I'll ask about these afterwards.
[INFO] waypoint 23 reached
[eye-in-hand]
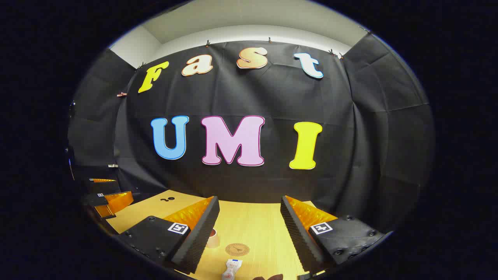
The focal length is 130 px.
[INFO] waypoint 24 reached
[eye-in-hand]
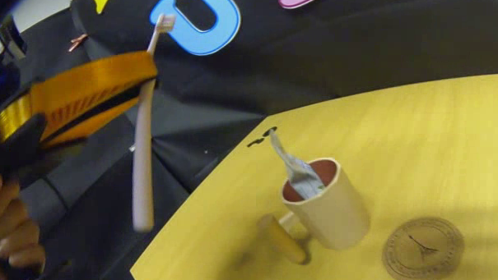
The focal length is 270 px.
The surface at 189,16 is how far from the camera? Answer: The depth is 69.6 centimeters.
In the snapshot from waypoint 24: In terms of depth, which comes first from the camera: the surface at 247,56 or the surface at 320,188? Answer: The surface at 320,188 is closest.
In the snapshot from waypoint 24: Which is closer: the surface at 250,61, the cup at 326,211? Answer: That's the cup at 326,211.
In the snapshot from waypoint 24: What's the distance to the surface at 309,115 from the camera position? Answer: Approximately 78.7 centimeters.
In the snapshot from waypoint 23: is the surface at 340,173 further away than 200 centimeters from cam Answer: nope
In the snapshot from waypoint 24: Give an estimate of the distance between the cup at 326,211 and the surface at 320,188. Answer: It's about 2.9 centimeters.
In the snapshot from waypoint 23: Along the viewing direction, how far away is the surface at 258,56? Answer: Roughly 62.5 centimeters from the viewpoint.
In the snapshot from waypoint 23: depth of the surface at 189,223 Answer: Looks like 7.6 centimeters.
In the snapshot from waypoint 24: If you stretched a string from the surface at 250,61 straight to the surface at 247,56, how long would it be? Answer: roughly 2.3 centimeters
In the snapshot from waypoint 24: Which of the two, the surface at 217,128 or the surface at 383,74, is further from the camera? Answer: Looks like the surface at 217,128.
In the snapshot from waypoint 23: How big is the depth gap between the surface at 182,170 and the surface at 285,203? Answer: The surface at 182,170 is farther by 62.3 centimeters.
